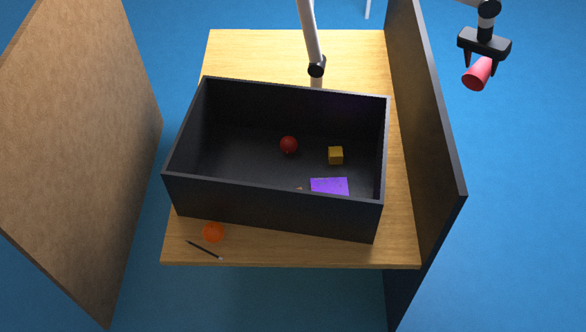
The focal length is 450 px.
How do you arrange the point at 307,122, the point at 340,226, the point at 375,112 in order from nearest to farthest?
1. the point at 340,226
2. the point at 375,112
3. the point at 307,122

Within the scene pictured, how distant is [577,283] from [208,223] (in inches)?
62.03

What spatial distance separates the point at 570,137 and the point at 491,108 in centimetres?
41.6

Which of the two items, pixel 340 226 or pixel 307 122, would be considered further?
pixel 307 122

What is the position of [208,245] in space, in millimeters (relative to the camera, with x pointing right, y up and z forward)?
(-250, -233, 1327)

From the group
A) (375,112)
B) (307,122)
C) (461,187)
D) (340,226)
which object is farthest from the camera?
(307,122)

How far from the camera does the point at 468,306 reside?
1827mm

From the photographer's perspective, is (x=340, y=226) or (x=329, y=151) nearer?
(x=340, y=226)

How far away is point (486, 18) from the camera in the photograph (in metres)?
1.185

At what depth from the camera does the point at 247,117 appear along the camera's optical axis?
1.563 m

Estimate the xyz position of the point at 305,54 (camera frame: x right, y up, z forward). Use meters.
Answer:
(0.052, 0.455, 1.847)

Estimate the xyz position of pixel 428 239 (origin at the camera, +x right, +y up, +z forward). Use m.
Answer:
(0.366, -0.198, 1.213)

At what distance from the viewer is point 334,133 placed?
1.548 metres

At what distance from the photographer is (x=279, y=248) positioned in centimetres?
131.8

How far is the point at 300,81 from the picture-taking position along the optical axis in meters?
1.749

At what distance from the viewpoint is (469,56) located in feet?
4.557

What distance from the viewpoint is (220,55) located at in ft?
6.071

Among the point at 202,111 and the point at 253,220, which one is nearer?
the point at 253,220

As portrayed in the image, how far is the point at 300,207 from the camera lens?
122.9 centimetres

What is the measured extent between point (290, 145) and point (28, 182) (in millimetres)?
772

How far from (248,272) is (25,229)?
0.924 meters

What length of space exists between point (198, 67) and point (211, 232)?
1682 millimetres

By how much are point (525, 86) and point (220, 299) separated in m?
2.065
